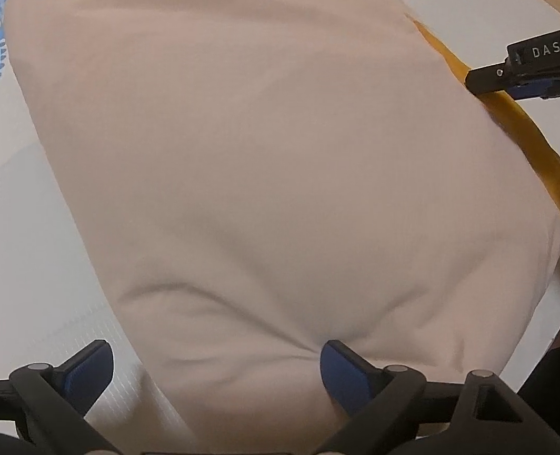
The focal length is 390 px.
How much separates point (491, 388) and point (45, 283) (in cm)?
21.6

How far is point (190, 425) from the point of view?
165 millimetres

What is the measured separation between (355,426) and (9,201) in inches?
9.66

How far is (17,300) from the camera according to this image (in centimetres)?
18.2

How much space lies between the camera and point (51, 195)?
21.9 centimetres

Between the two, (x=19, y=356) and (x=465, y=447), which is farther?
(x=19, y=356)

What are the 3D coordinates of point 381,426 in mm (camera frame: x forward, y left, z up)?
(73, -23, -41)

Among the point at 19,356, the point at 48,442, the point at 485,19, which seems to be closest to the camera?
the point at 48,442

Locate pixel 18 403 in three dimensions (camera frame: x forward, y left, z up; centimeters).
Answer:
(7.1, 6.2, -4.2)

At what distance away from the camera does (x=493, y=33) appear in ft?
1.47

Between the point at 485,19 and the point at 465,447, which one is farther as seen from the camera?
the point at 485,19

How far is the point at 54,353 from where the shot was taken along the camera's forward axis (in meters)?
0.17

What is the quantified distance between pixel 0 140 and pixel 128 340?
19.1cm

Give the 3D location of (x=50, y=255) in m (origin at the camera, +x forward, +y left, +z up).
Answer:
(0.198, 0.133, -0.015)

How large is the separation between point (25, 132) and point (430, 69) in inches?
12.01

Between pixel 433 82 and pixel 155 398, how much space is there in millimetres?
269

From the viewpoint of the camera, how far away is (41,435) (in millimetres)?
60

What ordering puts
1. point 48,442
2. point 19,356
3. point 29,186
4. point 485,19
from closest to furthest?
point 48,442 < point 19,356 < point 29,186 < point 485,19

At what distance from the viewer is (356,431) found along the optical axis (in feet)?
0.23

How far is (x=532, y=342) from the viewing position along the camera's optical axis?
0.23 meters

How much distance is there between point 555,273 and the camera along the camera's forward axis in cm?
25.5

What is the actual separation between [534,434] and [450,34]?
1.585 ft
